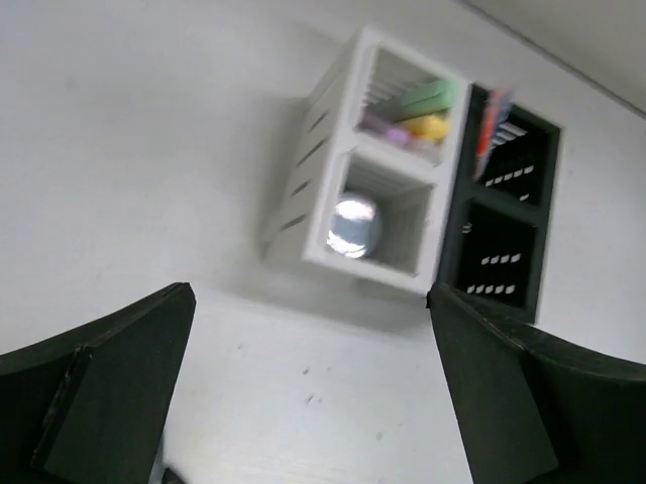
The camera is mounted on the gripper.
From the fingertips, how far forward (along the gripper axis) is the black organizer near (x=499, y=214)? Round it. 15 centimeters in the pointing direction.
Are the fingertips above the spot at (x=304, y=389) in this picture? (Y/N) Y.
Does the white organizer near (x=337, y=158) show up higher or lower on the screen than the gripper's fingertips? In the photo, the white organizer near (x=337, y=158) appears higher than the gripper's fingertips.
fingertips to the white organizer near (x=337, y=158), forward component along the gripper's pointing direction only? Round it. 14 centimeters forward.
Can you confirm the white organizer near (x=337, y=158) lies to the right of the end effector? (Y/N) Y
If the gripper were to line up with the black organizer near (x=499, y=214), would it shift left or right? I'd say right.
